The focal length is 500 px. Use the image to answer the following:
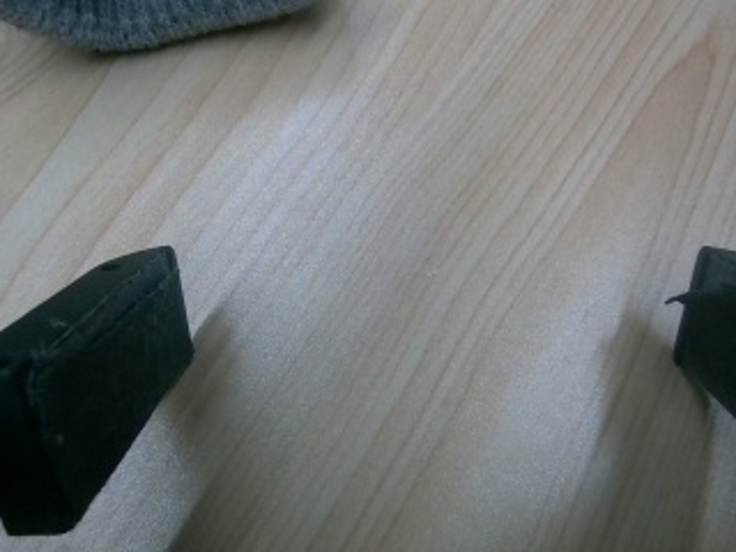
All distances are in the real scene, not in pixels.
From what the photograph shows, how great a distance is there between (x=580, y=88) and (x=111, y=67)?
4.54 inches

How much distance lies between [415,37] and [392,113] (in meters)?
0.025

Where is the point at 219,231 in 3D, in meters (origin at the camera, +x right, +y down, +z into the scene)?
(-0.031, -0.009, 0.107)

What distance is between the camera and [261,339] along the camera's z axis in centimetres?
9.8

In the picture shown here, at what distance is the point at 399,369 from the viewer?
0.094 meters

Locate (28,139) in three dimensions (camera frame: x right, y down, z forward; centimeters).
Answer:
(-7.8, -3.2, 11.9)

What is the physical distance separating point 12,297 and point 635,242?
0.128 metres

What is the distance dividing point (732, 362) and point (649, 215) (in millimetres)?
43

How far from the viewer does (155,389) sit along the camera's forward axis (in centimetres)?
7.7

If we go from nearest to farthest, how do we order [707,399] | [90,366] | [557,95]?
[90,366] < [707,399] < [557,95]

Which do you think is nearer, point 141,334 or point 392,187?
point 141,334

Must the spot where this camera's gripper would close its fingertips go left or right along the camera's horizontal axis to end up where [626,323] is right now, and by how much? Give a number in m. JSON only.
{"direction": "right", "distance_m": 0.034}

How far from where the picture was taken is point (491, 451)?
8.8 cm

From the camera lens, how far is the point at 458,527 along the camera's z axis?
0.083 metres

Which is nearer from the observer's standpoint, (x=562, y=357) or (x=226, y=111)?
(x=562, y=357)

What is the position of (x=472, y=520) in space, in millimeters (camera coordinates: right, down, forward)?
(18, 42, 84)

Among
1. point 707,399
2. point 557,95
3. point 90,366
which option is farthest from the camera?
point 557,95

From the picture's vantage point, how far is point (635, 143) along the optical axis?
0.364 feet

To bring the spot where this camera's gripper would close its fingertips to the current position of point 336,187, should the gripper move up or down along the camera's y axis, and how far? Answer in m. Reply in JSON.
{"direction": "up", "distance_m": 0.021}

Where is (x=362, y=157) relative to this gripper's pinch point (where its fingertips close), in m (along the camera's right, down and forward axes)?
(-0.018, -0.029, 0.002)

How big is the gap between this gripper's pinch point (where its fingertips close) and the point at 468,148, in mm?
32

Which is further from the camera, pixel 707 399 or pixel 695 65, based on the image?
pixel 695 65

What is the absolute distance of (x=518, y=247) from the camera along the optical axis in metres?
0.102

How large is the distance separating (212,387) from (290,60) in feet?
0.264

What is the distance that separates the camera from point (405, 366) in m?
0.094

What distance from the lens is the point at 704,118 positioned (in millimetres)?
113

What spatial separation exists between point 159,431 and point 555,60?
0.121 m
